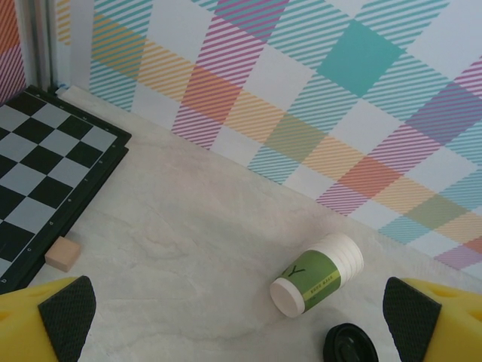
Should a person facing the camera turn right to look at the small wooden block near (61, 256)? Yes
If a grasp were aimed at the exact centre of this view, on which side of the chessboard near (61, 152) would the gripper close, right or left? Right
